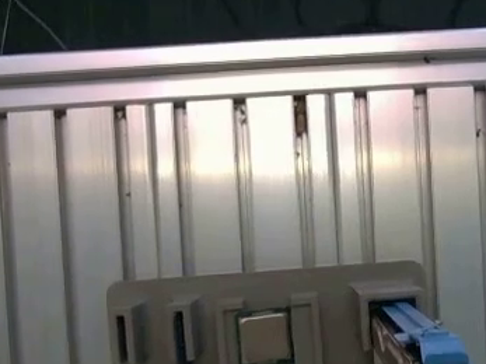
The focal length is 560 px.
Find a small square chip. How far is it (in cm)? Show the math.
Position in the image: (268, 339)
Edges: (238, 340), (288, 336)
Span in pixels = sqrt((288 - 238)^2 + (340 - 336)^2) = 50 px
Physical span ≈ 3.2 cm
Distance = focal length * physical span / span in pixels = 560 * 3.2 / 50 = 35.8 cm
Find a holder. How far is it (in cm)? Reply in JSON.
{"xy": [156, 300], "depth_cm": 35.9}
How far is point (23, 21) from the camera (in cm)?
121.0
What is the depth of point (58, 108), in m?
0.37
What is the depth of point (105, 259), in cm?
36.8
